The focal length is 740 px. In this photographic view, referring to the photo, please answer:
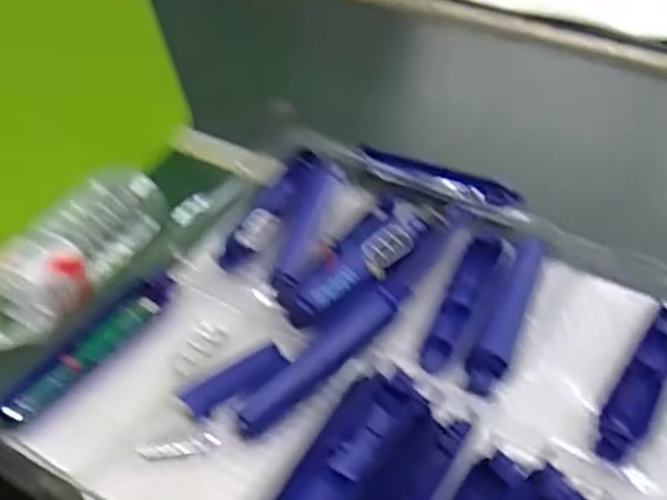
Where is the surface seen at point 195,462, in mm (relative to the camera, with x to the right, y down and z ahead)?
(-97, 149, 520)

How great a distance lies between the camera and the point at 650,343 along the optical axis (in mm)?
573

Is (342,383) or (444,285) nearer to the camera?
(342,383)

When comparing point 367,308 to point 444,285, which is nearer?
point 367,308

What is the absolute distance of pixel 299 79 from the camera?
1.03 m

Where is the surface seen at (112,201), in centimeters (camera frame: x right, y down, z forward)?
(-19.8, -4.3, 66.8)

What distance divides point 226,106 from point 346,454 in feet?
2.30

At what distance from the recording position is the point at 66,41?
0.69 metres

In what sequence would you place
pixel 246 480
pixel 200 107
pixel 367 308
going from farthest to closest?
pixel 200 107, pixel 367 308, pixel 246 480

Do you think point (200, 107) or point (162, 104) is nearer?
point (162, 104)

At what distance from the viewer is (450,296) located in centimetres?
62.2

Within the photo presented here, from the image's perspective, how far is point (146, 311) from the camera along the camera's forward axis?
24.00 inches

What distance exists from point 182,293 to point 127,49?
0.27m

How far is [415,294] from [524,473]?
0.608 feet

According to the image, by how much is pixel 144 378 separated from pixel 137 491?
9.3cm

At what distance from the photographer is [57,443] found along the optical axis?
521mm

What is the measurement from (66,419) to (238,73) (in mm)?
649

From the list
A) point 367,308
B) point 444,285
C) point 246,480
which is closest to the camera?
point 246,480

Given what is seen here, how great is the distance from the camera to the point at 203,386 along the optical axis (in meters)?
0.56

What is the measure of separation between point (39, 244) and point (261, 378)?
216 mm

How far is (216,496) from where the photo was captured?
498 mm

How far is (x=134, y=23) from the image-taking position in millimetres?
741

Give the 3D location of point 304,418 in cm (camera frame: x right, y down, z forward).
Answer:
(-2.1, 12.3, 53.9)
